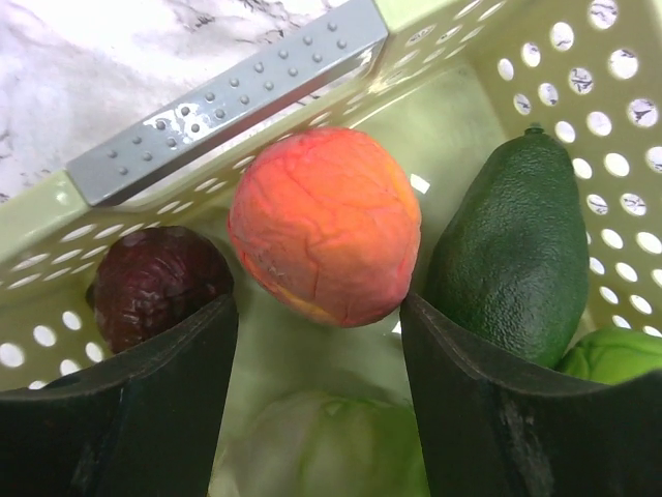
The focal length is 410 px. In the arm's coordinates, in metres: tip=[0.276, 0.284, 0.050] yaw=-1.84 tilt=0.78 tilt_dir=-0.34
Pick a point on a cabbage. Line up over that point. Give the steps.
Cabbage: pixel (316, 444)
Where the gripper would land: (317, 304)
Offset right in the image ~ -0.002 m
Offset up in the image ~ -0.038 m
Image right, in the arm's axes = (cos(yaw), sin(yaw)) = (cos(-1.84), sin(-1.84)) = (-0.266, -0.964)
Image up, in the arm's axes = (-sin(yaw), cos(yaw)) = (0.964, -0.266)
Move = offset right * image right + offset up * image up = -0.002 * (-0.266, -0.964) + (-0.038) * (0.964, -0.266) = (-0.036, 0.012) m
Goal = tip + move = (0.276, 0.284) + (-0.036, 0.012) = (0.240, 0.296) m
Length of the move = sqrt((-0.036)**2 + 0.012**2) = 0.038 m
Already lined up (within 0.02 m)? 0.038 >= 0.02, so no
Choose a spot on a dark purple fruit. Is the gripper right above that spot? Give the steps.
Dark purple fruit: pixel (161, 273)
Where the gripper would land: (317, 304)
Offset right in the image ~ -0.051 m
Offset up in the image ~ 0.014 m
Image right, in the arm's axes = (cos(yaw), sin(yaw)) = (cos(-1.84), sin(-1.84)) = (-0.266, -0.964)
Image up, in the arm's axes = (-sin(yaw), cos(yaw)) = (0.964, -0.266)
Move = offset right * image right + offset up * image up = -0.051 * (-0.266, -0.964) + 0.014 * (0.964, -0.266) = (0.027, 0.045) m
Goal = tip + move = (0.276, 0.284) + (0.027, 0.045) = (0.303, 0.329) m
Length of the move = sqrt(0.027**2 + 0.045**2) = 0.052 m
Lined up (within 0.02 m)? 0.052 >= 0.02, so no
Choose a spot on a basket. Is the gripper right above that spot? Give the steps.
Basket: pixel (447, 78)
Where the gripper would land: (317, 304)
Offset right in the image ~ 0.057 m
Offset up in the image ~ 0.090 m
Image right, in the arm's axes = (cos(yaw), sin(yaw)) = (cos(-1.84), sin(-1.84)) = (-0.266, -0.964)
Image up, in the arm's axes = (-sin(yaw), cos(yaw)) = (0.964, -0.266)
Move = offset right * image right + offset up * image up = 0.057 * (-0.266, -0.964) + 0.090 * (0.964, -0.266) = (0.072, -0.079) m
Goal = tip + move = (0.276, 0.284) + (0.072, -0.079) = (0.348, 0.205) m
Length of the move = sqrt(0.072**2 + (-0.079)**2) = 0.107 m
Lined up (within 0.02 m)? 0.107 >= 0.02, so no
